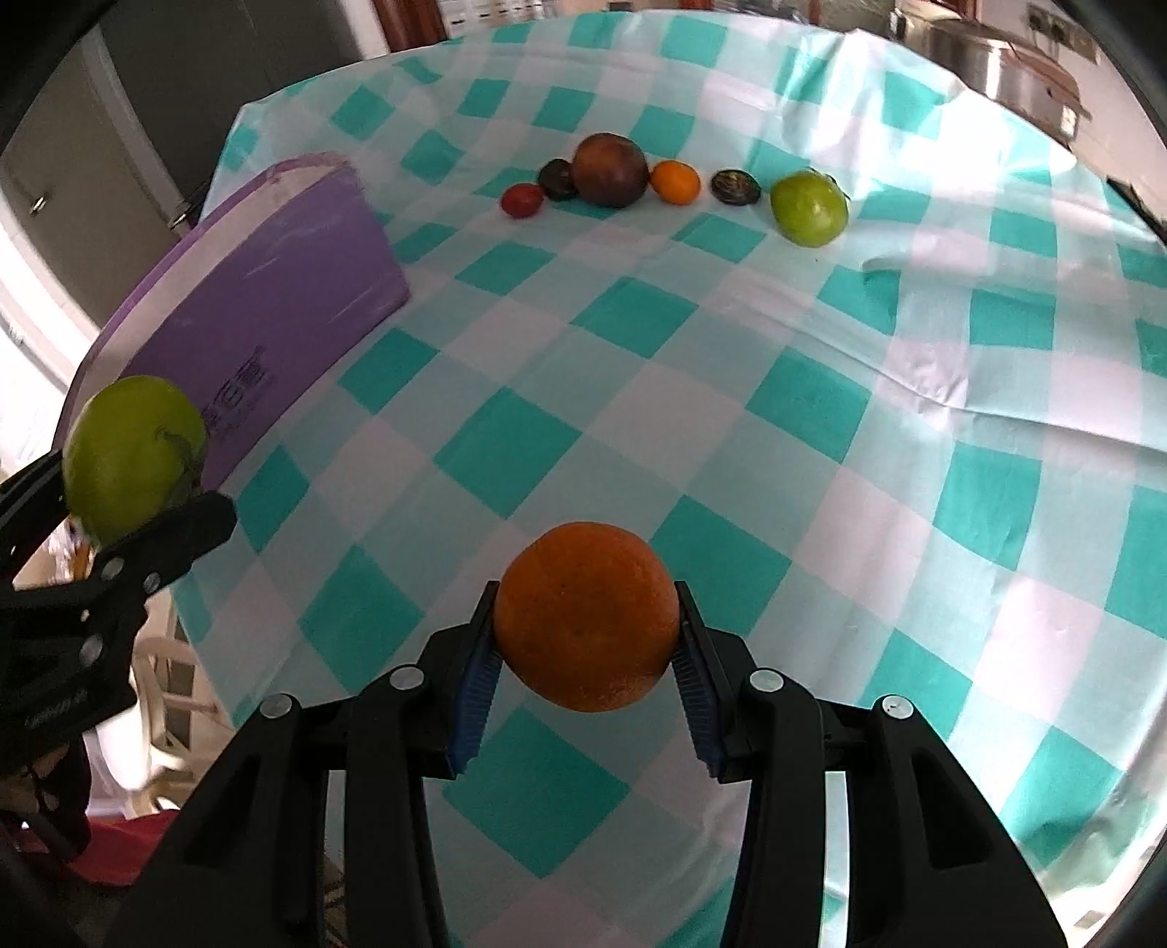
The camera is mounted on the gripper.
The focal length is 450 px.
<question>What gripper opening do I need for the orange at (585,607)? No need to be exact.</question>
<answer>4 cm</answer>
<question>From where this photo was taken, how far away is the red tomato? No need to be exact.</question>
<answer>31 cm</answer>
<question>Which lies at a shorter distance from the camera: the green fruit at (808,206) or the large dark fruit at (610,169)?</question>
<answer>the green fruit</answer>
